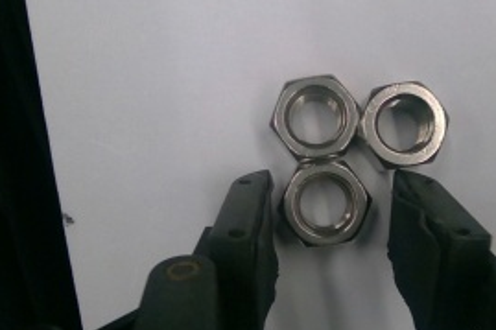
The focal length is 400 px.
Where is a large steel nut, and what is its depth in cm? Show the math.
Location: (408, 96)
Edge pixels: (358, 131), (447, 118)
Size in pixels = sqrt((447 - 358)^2 + (131 - 118)^2) = 90 px
True size ≈ 2.2 cm
Distance = focal length * true size / size in pixels = 400 * 2.2 / 90 = 9.8 cm
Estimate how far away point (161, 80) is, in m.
0.112
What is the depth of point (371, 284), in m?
0.111
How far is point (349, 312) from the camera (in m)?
0.111
